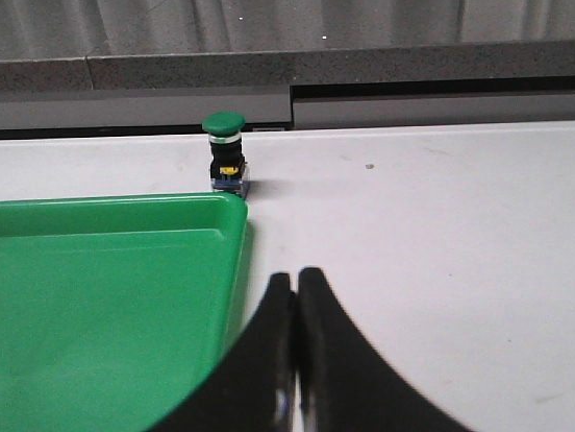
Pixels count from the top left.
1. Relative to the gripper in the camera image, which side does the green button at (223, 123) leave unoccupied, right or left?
Right
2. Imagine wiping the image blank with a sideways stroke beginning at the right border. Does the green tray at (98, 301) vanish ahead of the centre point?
No
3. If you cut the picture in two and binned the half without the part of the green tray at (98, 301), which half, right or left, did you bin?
Right
